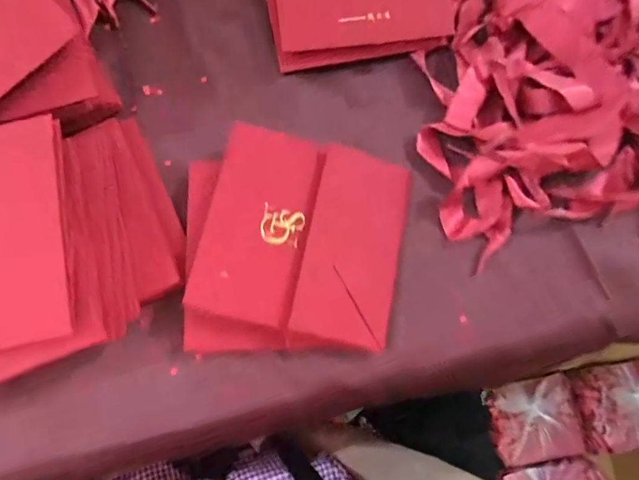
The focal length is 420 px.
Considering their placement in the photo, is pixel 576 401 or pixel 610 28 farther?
pixel 576 401

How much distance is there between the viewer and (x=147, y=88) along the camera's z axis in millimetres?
342

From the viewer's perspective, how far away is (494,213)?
1.014 ft

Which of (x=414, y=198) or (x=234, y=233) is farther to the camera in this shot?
(x=414, y=198)

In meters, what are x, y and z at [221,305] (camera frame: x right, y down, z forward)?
(-0.067, 0.045, 0.282)

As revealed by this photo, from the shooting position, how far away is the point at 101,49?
0.347 meters

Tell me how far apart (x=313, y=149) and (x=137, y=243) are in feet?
0.478

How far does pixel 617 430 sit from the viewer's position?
746mm

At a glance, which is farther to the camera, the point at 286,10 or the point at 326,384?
the point at 286,10

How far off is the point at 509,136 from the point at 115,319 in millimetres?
304

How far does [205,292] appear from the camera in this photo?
0.921ft

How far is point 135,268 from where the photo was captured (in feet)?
0.932

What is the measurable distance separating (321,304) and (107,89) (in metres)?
0.233

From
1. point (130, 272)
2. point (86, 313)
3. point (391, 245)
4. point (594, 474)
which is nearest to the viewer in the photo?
point (86, 313)

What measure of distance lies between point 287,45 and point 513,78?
176 mm

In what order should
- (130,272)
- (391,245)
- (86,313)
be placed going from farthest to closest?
(391,245), (130,272), (86,313)

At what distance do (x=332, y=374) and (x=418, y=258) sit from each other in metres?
0.106

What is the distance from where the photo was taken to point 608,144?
330 mm

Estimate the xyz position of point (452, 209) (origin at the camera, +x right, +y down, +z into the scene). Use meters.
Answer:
(0.100, -0.023, 0.325)

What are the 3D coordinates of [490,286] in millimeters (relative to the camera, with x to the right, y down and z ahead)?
(126, 35, 317)

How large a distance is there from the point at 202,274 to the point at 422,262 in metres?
0.160

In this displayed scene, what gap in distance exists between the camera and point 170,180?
1.071ft

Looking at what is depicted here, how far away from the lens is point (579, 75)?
1.039ft
